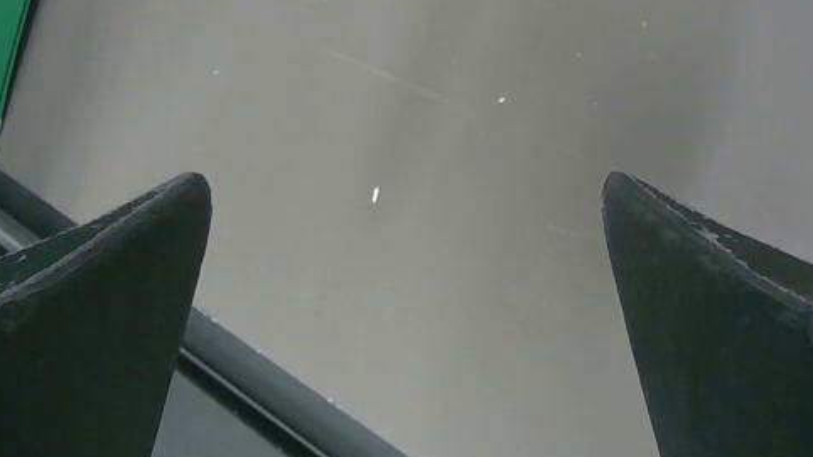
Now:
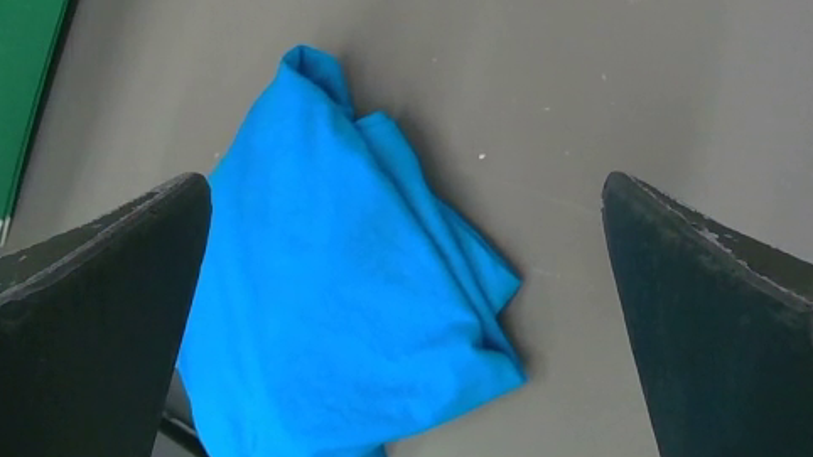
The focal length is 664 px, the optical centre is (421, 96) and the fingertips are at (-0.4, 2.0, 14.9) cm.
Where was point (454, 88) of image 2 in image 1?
[476, 25]
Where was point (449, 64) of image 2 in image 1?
out of view
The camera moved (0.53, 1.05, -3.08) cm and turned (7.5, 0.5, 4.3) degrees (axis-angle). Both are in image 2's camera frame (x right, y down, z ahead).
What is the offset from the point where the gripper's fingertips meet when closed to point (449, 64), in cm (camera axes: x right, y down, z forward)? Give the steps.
Same point in image 1: out of view, so can't triangulate
Depth by eye ≈ 39.5 cm
Right of the camera = (x - centre x) · depth / focal length = (449 - 421) · 39.5 / 664 = 1.7 cm
Down from the camera = (y - centre y) · depth / focal length = (64 - 96) · 39.5 / 664 = -1.9 cm
Offset = (right, down, depth) - fingertips = (1.7, -1.9, 39.5) - (-0.4, 2.0, 14.9) = (2.1, -3.9, 24.6) cm
Between the fingers? no
